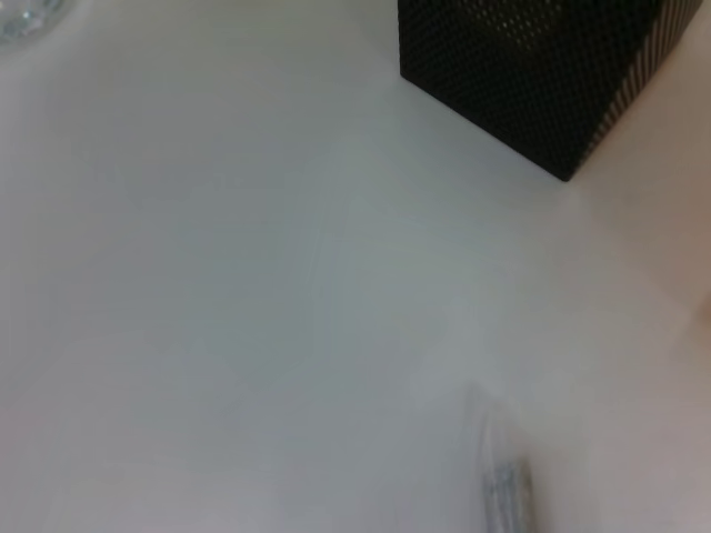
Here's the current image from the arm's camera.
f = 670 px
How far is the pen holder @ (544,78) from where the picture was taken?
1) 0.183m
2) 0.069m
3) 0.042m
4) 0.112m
1)
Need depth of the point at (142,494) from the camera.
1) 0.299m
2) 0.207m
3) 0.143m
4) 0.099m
2)
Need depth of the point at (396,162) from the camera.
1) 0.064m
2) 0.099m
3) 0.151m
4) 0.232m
4)
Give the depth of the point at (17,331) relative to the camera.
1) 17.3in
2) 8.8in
2)
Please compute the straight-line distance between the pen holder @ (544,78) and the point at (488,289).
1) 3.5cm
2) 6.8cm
2)
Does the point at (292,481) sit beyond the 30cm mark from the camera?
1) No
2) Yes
1)
